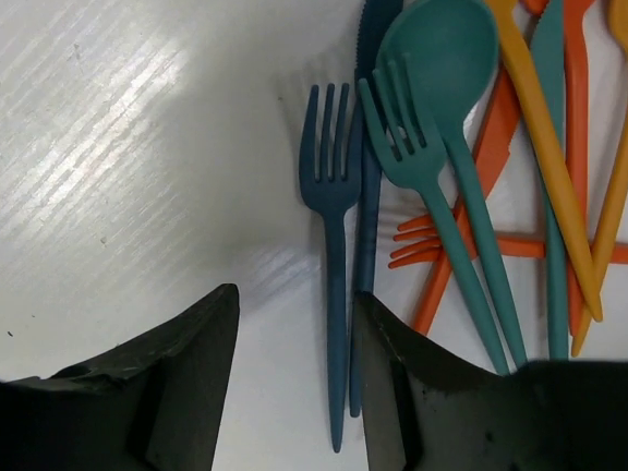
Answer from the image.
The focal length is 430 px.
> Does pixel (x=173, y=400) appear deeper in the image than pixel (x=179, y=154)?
no
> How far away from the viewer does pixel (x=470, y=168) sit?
157 millimetres
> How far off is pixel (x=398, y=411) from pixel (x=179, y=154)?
110 millimetres
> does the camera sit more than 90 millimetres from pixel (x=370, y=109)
yes
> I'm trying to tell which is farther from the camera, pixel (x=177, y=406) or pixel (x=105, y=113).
pixel (x=105, y=113)
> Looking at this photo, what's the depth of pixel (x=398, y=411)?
69 millimetres
